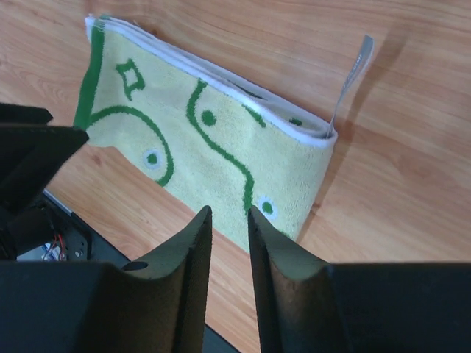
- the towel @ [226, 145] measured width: 11.8 centimetres
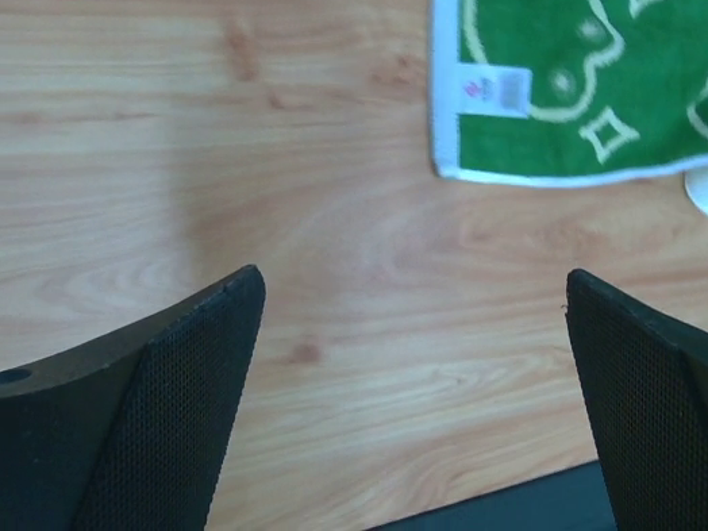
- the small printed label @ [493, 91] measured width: 3.0 centimetres
